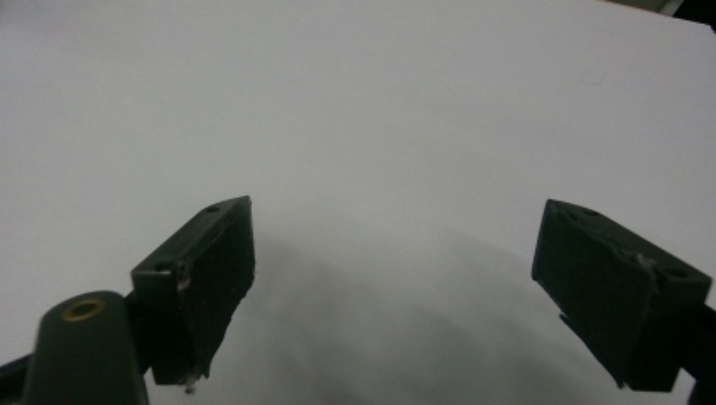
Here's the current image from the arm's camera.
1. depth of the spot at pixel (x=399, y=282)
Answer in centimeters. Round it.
The camera is 14 cm from the spot at pixel (x=399, y=282).
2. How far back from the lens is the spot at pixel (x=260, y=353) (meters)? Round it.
0.12 m or so.
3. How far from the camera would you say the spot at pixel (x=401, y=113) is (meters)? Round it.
The depth is 0.19 m.
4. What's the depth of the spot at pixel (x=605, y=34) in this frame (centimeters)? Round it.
About 26 cm.
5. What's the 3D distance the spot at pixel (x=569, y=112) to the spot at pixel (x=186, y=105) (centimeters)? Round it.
roughly 21 cm
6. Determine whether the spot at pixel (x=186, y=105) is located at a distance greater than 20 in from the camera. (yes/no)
no
